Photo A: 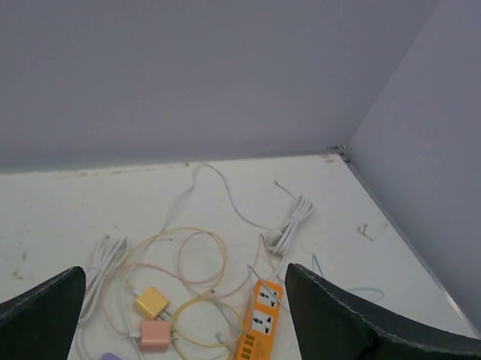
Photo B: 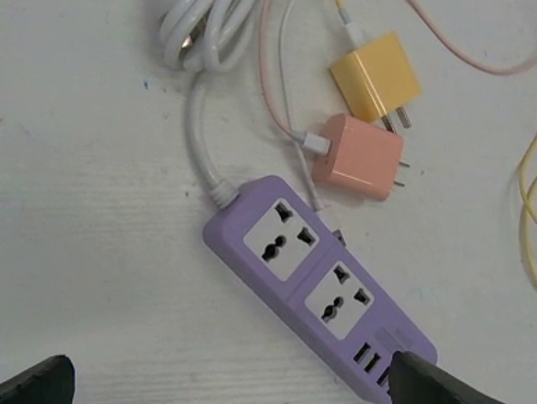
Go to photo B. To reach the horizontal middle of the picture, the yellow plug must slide left.
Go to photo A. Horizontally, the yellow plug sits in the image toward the left.
